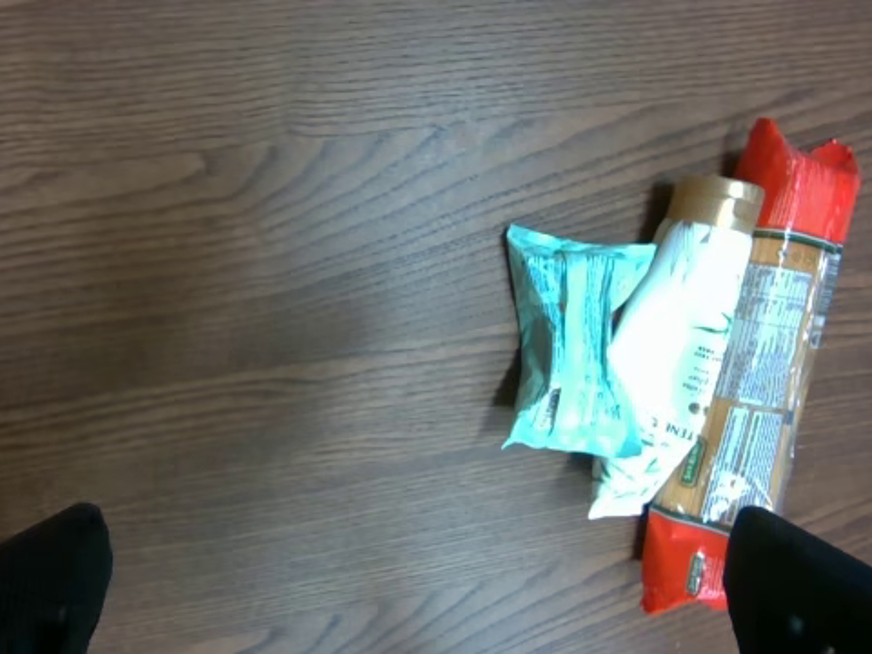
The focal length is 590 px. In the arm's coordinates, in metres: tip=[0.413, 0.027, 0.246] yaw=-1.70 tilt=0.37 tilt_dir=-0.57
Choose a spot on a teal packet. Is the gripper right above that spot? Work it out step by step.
Teal packet: at (574, 278)
Where the gripper would land: (335, 334)
Offset right in the image ≈ 0.129 m
Offset up in the image ≈ 0.035 m
Image right, in the arm's axes = (cos(yaw), sin(yaw)) = (cos(-1.70), sin(-1.70)) = (-0.129, -0.992)
Image up, in the arm's axes = (-sin(yaw), cos(yaw)) = (0.992, -0.129)
Move = offset right × image right + offset up × image up = 0.129 × (-0.129, -0.992) + 0.035 × (0.992, -0.129) = (0.018, -0.132) m
Target = tip + move = (0.413, 0.027) + (0.018, -0.132) = (0.431, -0.105) m
Length of the move = √(0.018² + (-0.132)²) = 0.133 m
Lined up (within 0.02 m)? 0.133 ≥ 0.02, so no
